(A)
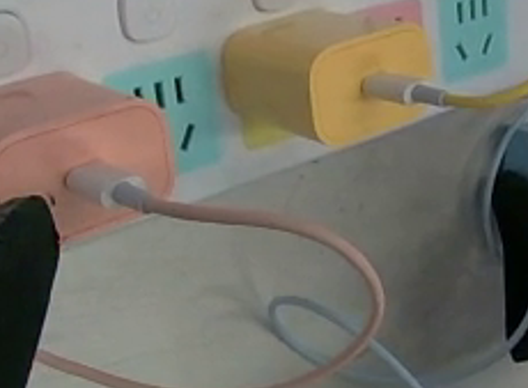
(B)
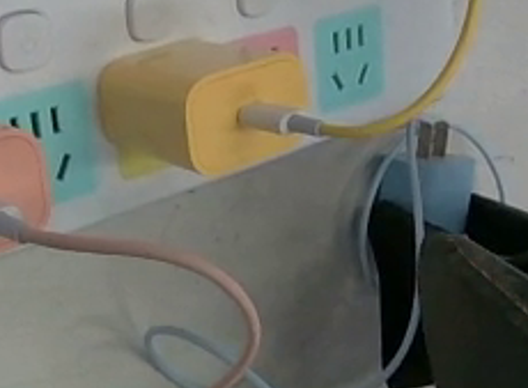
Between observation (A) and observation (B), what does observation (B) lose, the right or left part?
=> Left
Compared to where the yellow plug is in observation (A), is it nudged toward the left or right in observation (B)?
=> Left
